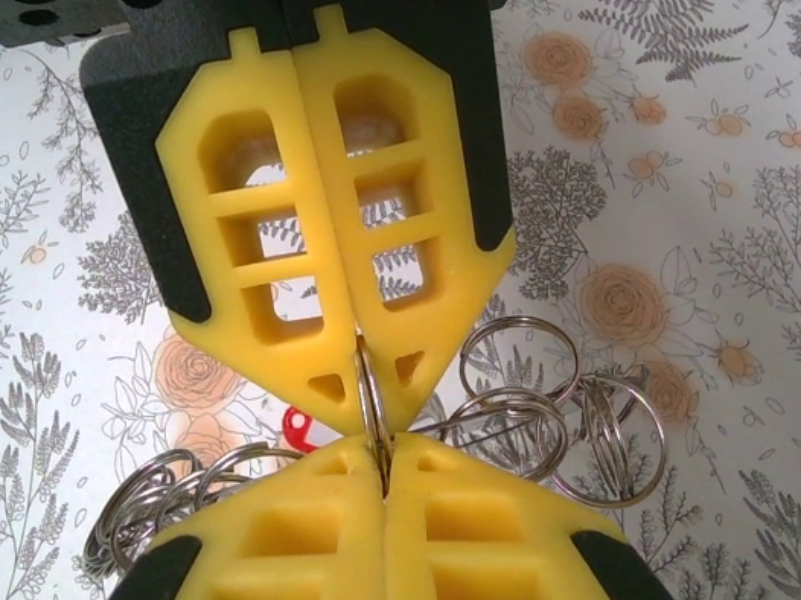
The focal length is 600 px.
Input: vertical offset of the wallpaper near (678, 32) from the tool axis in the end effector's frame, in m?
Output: up 0.035 m
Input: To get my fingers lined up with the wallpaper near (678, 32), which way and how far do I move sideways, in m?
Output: right 0.180 m
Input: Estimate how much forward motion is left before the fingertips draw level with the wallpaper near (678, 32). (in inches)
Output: 11.7 in
